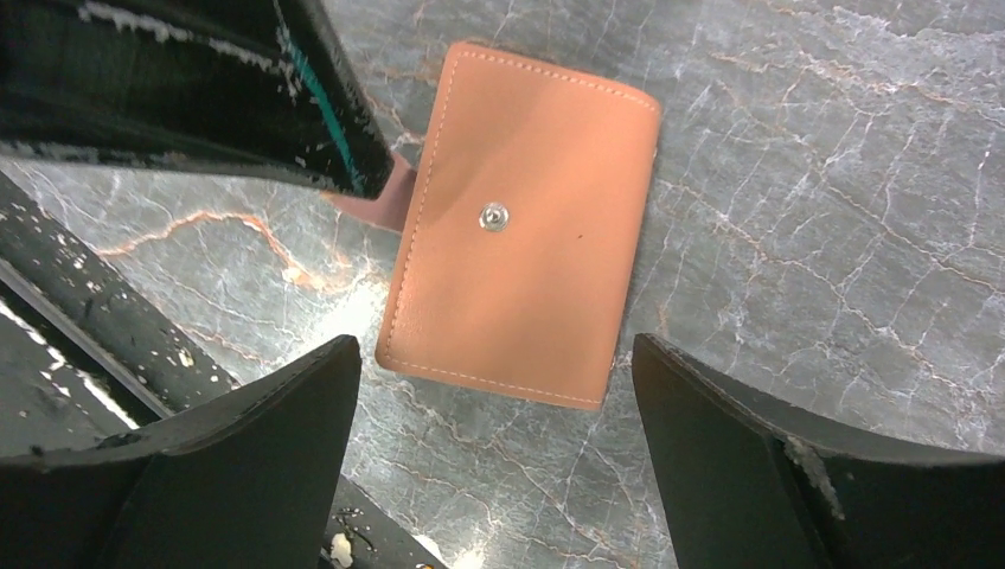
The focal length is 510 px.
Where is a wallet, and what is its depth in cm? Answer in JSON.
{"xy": [504, 311], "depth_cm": 15.6}
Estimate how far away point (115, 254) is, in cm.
19.1
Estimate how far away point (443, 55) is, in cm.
19.3
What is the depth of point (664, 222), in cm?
18.4
